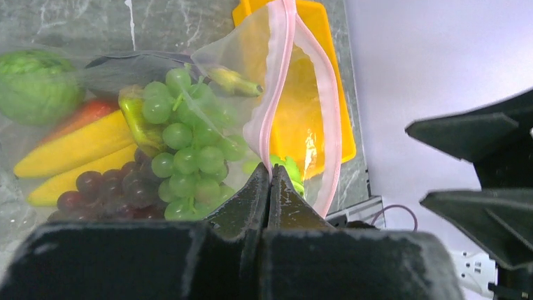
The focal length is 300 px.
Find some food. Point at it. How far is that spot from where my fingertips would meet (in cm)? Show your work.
Where the fingertips would meet: pixel (274, 169), depth: about 14.9 cm
Food: pixel (37, 93), depth: about 36.2 cm
Forward = object depth - fingertip depth = 36.2 - 14.9 = 21.3 cm
Right of the fingertips: about -29.6 cm
Down from the fingertips: about -6.7 cm
Total distance = sqrt(forward^2 + right^2 + down^2) = sqrt(21.3^2 + (-29.6)^2 + (-6.7)^2) = 37.1 cm
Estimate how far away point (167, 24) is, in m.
0.50
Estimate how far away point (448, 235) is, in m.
0.77
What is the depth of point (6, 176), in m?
0.34
